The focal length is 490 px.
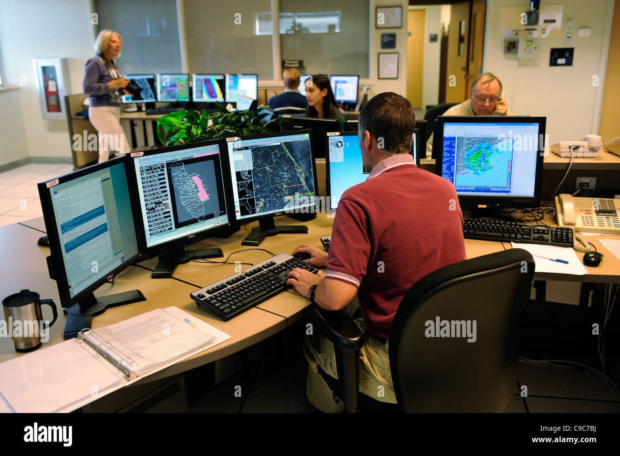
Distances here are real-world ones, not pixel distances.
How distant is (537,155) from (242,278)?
146 centimetres

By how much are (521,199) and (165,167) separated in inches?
62.5

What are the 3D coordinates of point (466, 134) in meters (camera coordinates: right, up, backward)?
(0.73, 0.43, -2.27)

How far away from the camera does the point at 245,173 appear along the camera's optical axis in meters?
2.07

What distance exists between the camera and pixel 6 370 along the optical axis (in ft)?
4.14

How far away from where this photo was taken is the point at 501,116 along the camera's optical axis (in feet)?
7.32

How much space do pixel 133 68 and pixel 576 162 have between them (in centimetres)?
660

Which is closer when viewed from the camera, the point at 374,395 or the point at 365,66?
the point at 374,395

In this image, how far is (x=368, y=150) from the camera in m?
1.57

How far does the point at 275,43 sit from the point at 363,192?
19.7ft

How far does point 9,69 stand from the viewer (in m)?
7.04

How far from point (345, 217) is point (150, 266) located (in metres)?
0.90

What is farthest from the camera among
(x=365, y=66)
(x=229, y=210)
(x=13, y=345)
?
(x=365, y=66)

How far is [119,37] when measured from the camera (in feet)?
17.3

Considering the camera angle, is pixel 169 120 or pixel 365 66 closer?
pixel 169 120

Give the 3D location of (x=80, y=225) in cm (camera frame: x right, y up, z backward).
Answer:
(-66, 1, -141)

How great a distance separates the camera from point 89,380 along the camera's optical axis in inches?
48.3

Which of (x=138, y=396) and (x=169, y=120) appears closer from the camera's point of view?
(x=138, y=396)

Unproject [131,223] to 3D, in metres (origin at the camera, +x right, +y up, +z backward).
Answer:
(-0.62, 0.01, -1.70)

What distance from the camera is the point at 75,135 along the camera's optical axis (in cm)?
657

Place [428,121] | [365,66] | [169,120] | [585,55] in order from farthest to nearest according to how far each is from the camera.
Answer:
[365,66], [585,55], [428,121], [169,120]

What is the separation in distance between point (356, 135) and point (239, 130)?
1.95ft

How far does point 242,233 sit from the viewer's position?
2281 millimetres
